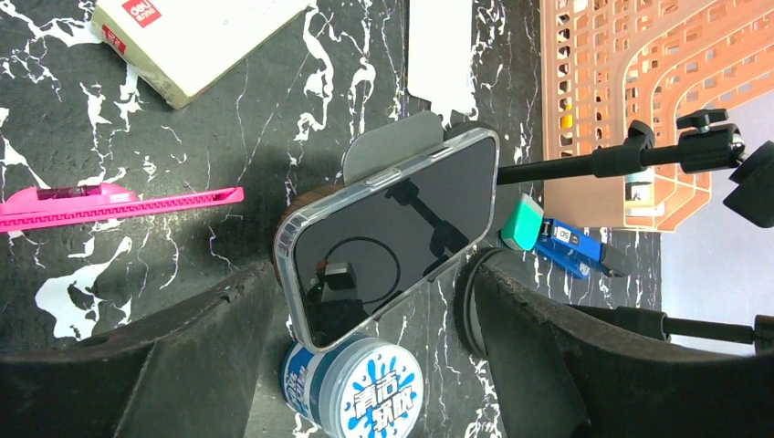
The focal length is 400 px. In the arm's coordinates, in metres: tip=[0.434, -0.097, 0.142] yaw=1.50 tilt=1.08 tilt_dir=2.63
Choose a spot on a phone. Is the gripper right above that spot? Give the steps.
Phone: at (369, 242)
Going straight down, the gripper lands at: (333, 266)
Error right in the picture ~ 0.019 m
Error up in the picture ~ 0.010 m
Picture right, in the arm's axes = (cos(yaw), sin(yaw)) = (cos(1.50), sin(1.50)) = (0.071, 0.997)
Picture up, in the arm's axes = (-sin(yaw), cos(yaw)) = (-0.997, 0.071)
Move = error right * picture right + error up * picture up = 0.019 * (0.071, 0.997) + 0.010 * (-0.997, 0.071) = (-0.009, 0.020) m
Target = tip + move = (0.434, -0.097) + (-0.009, 0.020) = (0.425, -0.077) m
Length of the move = sqrt((-0.009)**2 + 0.020**2) = 0.022 m
Lined up (within 0.02 m)? 0.022 >= 0.02, so no
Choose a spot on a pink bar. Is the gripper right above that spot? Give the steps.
Pink bar: at (73, 214)
Going straight down, the gripper lands at: (333, 266)
Error right in the picture ~ -0.091 m
Error up in the picture ~ 0.023 m
Picture right, in the arm's axes = (cos(yaw), sin(yaw)) = (cos(1.50), sin(1.50)) = (0.071, 0.997)
Picture up, in the arm's axes = (-sin(yaw), cos(yaw)) = (-0.997, 0.071)
Move = error right * picture right + error up * picture up = -0.091 * (0.071, 0.997) + 0.023 * (-0.997, 0.071) = (-0.029, -0.089) m
Target = tip + move = (0.434, -0.097) + (-0.029, -0.089) = (0.405, -0.186) m
Length of the move = sqrt((-0.029)**2 + (-0.089)**2) = 0.094 m
Lined up (within 0.02 m)? 0.094 >= 0.02, so no
